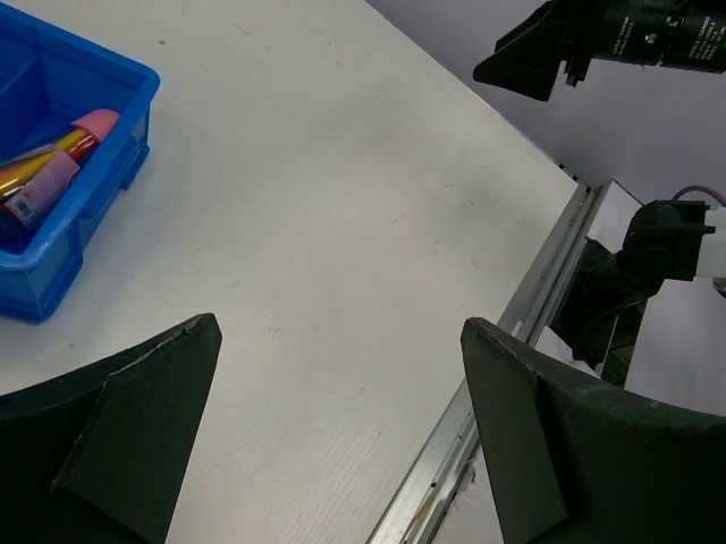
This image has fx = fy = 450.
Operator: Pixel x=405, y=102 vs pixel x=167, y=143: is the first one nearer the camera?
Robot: Nope
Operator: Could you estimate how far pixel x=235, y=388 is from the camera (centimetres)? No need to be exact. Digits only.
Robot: 33
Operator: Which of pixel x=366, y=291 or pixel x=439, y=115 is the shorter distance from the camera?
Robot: pixel x=366, y=291
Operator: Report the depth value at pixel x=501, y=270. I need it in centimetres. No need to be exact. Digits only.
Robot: 52
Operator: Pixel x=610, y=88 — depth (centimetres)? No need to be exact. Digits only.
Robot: 67
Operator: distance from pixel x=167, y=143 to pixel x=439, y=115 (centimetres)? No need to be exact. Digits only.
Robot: 39
